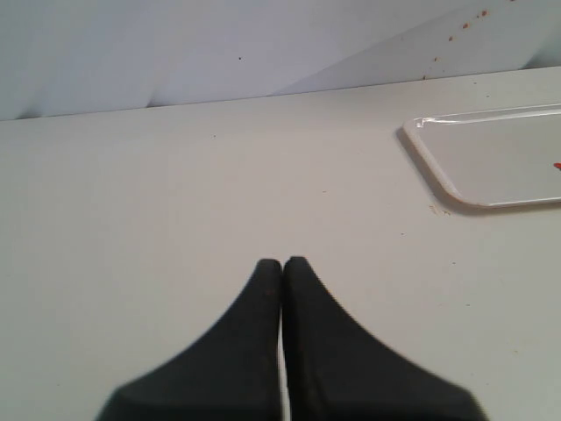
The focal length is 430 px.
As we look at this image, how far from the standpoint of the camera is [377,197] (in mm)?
433

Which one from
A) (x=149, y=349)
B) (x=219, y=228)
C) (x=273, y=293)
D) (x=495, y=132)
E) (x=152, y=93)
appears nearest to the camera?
(x=273, y=293)

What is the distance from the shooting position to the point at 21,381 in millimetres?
297

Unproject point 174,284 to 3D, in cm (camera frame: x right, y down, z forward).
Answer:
(-8.6, 7.7, 35.8)

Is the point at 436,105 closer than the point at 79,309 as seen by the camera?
No

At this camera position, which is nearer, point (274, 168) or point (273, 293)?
point (273, 293)

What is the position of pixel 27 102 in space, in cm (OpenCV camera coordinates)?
(-36.1, -12.8, 62.7)

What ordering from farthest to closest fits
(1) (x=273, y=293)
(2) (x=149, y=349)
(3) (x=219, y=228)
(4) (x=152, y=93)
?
(4) (x=152, y=93), (3) (x=219, y=228), (2) (x=149, y=349), (1) (x=273, y=293)

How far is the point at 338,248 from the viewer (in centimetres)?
37.7

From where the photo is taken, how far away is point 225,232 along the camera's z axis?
1.329 feet

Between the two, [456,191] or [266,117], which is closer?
[456,191]

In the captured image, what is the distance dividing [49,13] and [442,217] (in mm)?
524

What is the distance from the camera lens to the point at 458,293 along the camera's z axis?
1.076ft

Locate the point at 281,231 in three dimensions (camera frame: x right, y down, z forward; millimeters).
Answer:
(3, 37, 401)

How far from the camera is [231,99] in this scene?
2.158 ft

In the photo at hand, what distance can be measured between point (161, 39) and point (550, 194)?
19.50 inches

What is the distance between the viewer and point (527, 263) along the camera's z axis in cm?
34.7

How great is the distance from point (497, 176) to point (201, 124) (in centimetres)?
37.4

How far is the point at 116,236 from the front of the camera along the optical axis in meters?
0.414

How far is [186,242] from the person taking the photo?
0.399m

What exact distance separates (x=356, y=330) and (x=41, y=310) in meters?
0.341

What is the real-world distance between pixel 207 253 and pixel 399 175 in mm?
220

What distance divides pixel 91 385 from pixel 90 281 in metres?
0.101
